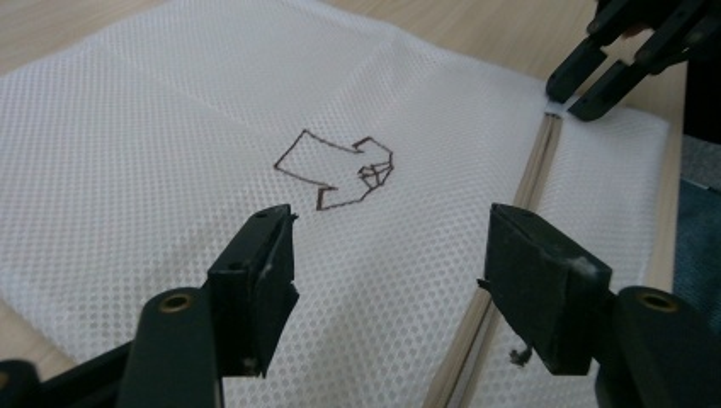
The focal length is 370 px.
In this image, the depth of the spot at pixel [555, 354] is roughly 2.9 in.
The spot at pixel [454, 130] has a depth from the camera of 9.5 in.
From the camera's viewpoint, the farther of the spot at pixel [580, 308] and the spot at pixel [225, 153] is the spot at pixel [225, 153].
